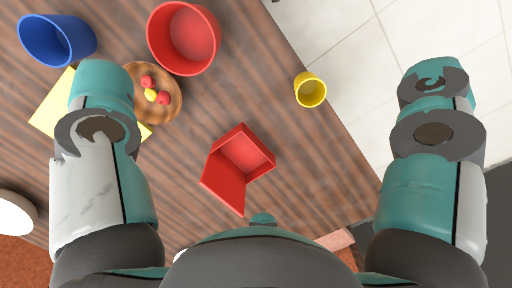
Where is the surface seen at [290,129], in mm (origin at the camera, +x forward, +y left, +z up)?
(530, -83, 35)

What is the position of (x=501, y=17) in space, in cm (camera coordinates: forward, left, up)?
(103.9, -115.6, 59.5)

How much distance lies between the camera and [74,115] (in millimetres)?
69

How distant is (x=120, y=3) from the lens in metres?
0.40

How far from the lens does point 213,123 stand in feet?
1.72

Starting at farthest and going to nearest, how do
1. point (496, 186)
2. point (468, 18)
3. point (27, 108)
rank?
point (496, 186), point (468, 18), point (27, 108)

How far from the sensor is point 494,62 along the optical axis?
1.15m

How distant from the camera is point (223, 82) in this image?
0.47 metres

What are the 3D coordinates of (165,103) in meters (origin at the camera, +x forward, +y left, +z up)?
(0.469, 0.192, 0.086)

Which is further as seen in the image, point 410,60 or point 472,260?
point 410,60

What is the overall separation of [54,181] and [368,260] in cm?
8.6

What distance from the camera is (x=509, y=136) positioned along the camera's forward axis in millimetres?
1385

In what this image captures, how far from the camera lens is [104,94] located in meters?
0.08

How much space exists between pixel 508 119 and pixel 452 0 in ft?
2.82

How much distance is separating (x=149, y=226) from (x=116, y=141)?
28 mm

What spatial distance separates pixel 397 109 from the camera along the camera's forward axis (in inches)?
50.92

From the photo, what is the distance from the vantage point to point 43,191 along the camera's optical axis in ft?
2.13

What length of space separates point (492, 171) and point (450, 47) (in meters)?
0.95

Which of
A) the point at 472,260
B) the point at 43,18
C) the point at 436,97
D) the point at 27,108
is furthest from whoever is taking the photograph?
the point at 27,108

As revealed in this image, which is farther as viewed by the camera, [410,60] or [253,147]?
[410,60]

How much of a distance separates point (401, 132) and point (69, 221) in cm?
9.7

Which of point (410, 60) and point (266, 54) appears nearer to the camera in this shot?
point (266, 54)

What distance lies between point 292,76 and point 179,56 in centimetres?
22.7
